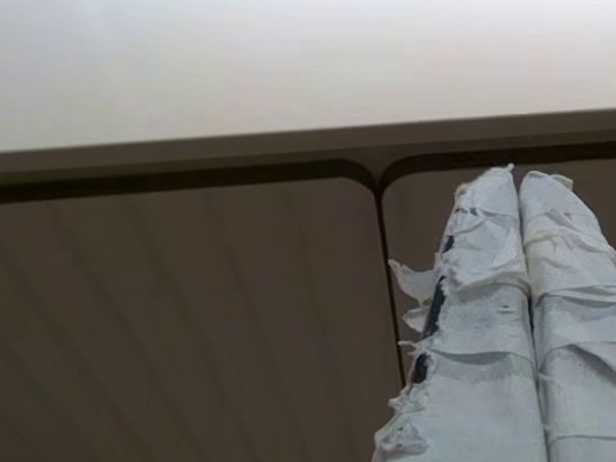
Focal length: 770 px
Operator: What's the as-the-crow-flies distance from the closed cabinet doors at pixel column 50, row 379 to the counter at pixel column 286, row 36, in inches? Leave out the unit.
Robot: 13.0
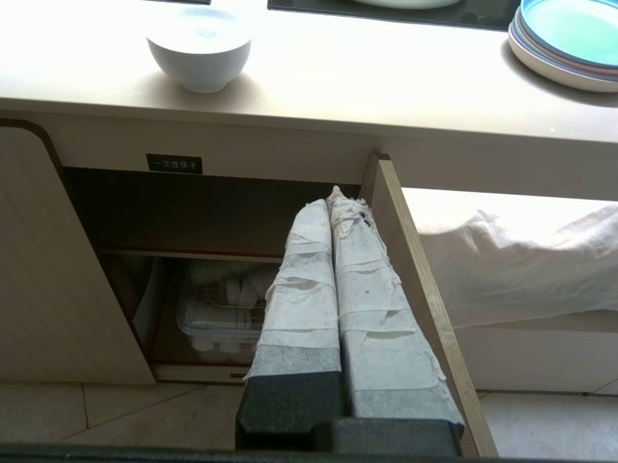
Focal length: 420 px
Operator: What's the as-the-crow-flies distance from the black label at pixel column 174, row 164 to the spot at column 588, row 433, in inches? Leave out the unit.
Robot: 54.3
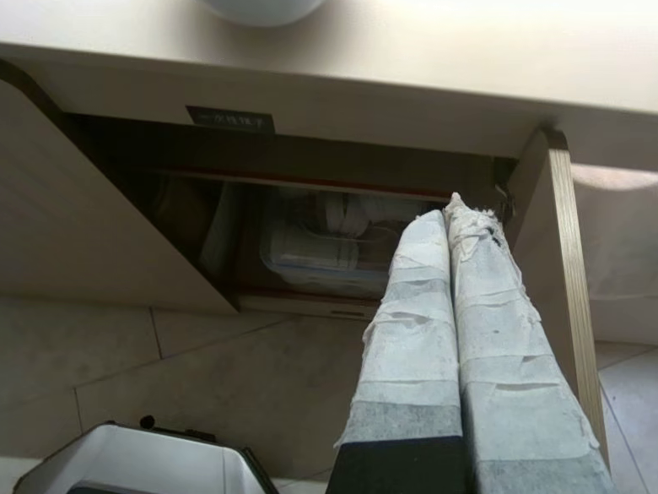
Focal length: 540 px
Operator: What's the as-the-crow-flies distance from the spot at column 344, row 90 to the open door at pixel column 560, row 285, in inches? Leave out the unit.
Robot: 7.9
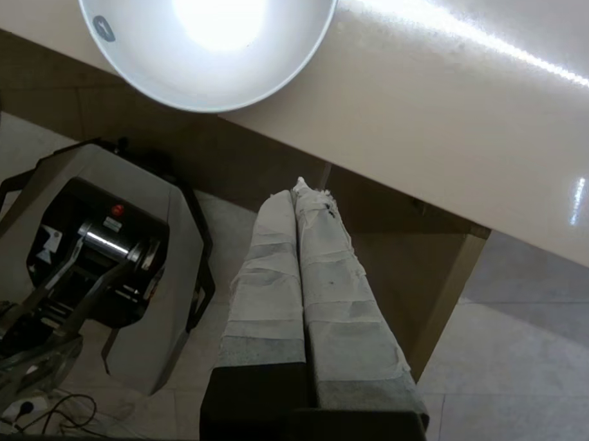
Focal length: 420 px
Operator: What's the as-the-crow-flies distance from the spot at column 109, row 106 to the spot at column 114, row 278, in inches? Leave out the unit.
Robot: 20.3
